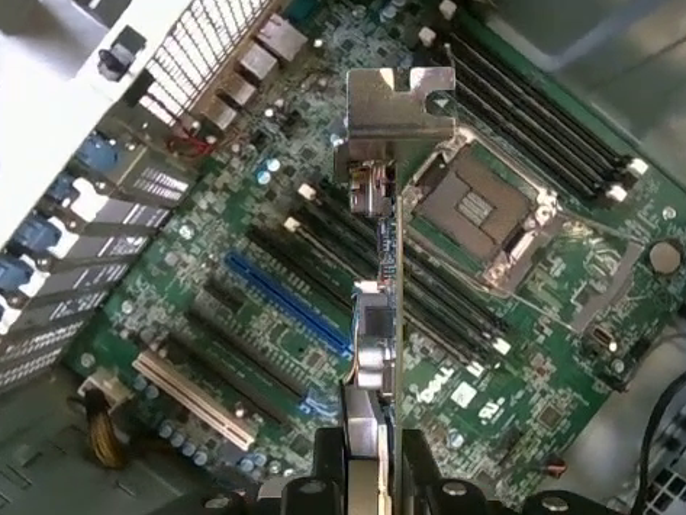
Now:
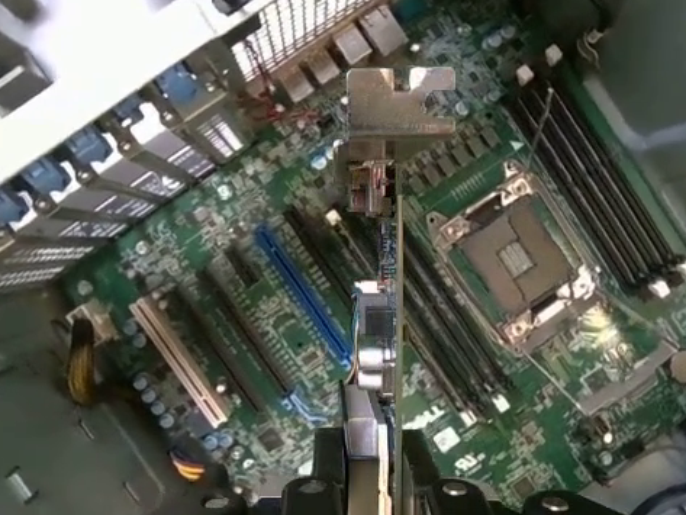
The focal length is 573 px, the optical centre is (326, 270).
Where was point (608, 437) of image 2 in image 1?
[613, 346]
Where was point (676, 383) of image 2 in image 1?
[662, 276]
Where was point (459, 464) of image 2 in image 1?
[482, 414]
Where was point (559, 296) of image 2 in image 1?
[526, 230]
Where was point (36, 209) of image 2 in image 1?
[12, 306]
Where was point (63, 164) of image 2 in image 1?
[21, 258]
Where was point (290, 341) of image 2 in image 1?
[291, 349]
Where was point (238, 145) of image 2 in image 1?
[184, 186]
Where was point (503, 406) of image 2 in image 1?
[505, 348]
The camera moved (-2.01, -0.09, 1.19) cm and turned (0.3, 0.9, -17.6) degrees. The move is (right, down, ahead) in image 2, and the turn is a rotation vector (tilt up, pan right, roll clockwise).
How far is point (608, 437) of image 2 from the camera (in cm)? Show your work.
In image 1: (613, 346)
Lens distortion: small
With the camera's turn undone = (613, 346) rotated by (-0.3, -0.9, 17.6) degrees = (566, 430)
Shift in x = 566 - 608 = -42 px
Pixels from centre = 566 - 326 = 240 px
Depth = (focal length * move right - pixels from centre * move ahead) / shift = (573 * (-2.01) - 240 * 1.19) / (-42) = (-1151.73 - 285.6) / (-42) = -1437.33 / (-42) = 34.2 cm
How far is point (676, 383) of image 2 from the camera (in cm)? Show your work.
In image 1: (662, 276)
Lens distortion: small
With the camera's turn undone = (662, 276) rotated by (-0.3, -0.9, 17.6) degrees = (633, 378)
Shift in x = 633 - 676 = -43 px
Pixels from centre = 633 - 326 = 307 px
Depth = (focal length * move right - pixels from centre * move ahead) / shift = (573 * (-2.01) - 307 * 1.19) / (-43) = (-1151.73 - 365.33) / (-43) = -1517.06 / (-43) = 35.3 cm
